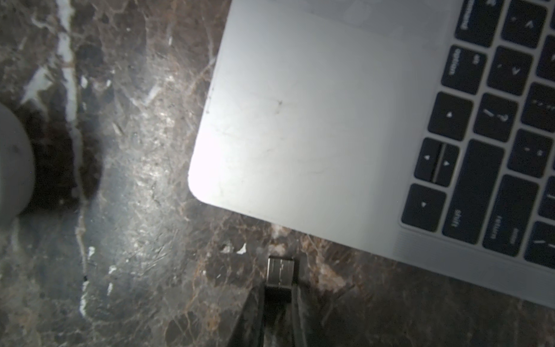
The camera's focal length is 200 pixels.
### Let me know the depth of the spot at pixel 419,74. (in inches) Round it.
3 inches

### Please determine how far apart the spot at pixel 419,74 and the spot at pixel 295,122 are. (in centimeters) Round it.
6 centimeters

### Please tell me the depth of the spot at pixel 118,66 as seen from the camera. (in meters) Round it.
0.10 meters

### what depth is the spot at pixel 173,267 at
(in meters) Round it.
0.10 meters

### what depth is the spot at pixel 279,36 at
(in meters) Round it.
0.09 meters

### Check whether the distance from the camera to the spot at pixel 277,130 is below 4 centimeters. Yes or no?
no

